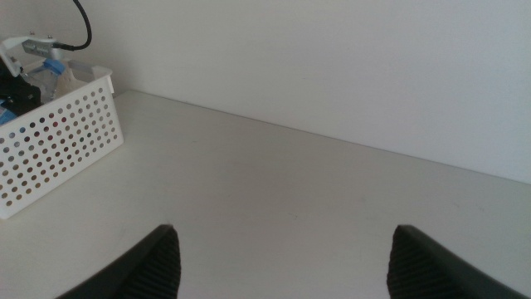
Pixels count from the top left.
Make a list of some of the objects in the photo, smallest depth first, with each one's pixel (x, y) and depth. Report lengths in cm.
1. white perforated plastic basket: [46, 146]; 58.1 cm
2. clear plastic bottle: [46, 76]; 60.0 cm

